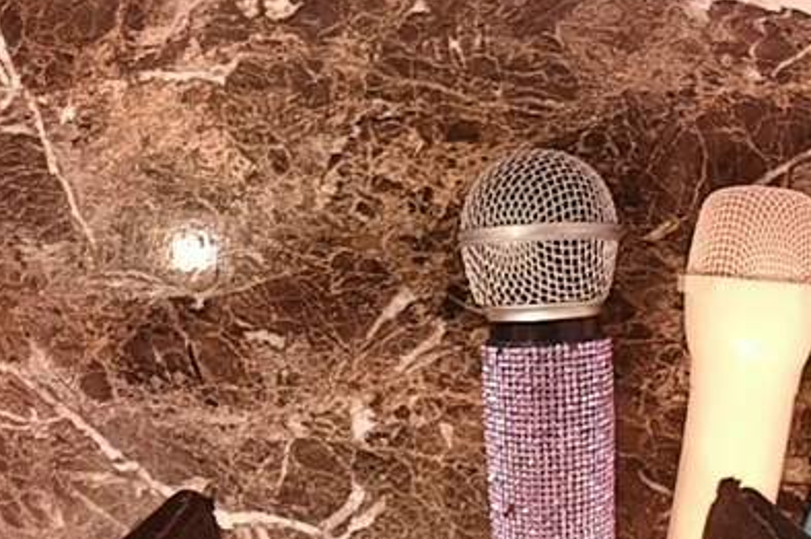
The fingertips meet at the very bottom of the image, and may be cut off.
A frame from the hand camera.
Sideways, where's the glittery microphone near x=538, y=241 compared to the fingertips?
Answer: Right by 0.020 m.
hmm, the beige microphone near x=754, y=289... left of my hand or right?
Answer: Right.
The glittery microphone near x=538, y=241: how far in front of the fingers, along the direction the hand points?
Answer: 0.107 m.
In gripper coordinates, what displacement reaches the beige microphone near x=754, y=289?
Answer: Right by 0.083 m, down by 0.024 m, forward by 0.095 m.
